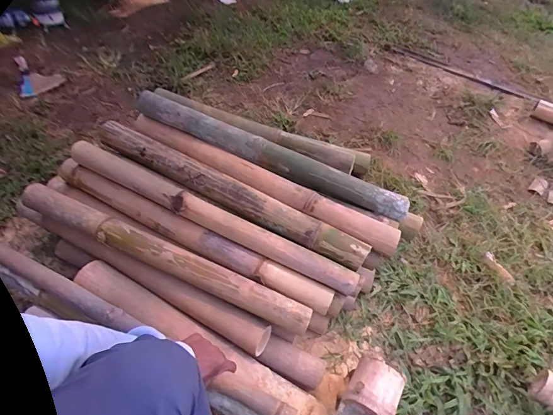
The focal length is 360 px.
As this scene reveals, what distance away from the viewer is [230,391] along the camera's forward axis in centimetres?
60.3

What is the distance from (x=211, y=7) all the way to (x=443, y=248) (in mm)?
1790

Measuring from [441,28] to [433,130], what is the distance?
920 millimetres

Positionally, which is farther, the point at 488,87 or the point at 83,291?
the point at 488,87

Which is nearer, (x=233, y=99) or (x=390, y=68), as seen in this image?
(x=233, y=99)

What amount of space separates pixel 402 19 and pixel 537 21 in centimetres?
90.2

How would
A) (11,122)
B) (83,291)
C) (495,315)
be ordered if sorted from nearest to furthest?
(83,291)
(495,315)
(11,122)

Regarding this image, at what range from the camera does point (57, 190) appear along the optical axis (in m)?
0.873

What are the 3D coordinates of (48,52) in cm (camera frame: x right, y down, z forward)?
(-100.2, -67.9, 158.9)

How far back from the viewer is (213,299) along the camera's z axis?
0.738 meters

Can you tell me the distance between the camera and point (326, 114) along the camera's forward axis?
1.416 metres

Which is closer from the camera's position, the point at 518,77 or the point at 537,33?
the point at 518,77

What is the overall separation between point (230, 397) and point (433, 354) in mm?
532

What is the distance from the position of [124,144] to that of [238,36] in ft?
3.428

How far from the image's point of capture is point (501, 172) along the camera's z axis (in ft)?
4.440

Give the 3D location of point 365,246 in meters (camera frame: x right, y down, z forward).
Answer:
(0.186, 0.082, 0.756)

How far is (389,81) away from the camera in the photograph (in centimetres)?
160.9

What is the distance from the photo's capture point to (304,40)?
1795 mm

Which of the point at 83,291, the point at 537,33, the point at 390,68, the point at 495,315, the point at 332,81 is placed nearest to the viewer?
the point at 83,291

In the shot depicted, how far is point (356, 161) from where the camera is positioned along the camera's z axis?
3.881ft

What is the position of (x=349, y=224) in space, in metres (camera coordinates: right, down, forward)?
(0.159, 0.037, 0.793)

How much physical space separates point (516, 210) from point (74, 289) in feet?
4.293

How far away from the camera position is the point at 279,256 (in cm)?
76.8
